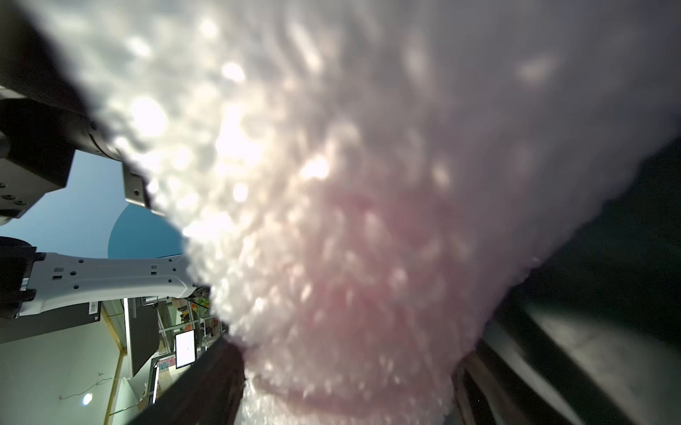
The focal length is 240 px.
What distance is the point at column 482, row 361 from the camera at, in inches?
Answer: 2.9 inches.
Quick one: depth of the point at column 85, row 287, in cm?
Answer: 35.7 centimetres.
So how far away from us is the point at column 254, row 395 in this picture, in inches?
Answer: 3.3 inches.
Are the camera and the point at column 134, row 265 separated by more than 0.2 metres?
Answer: Yes.
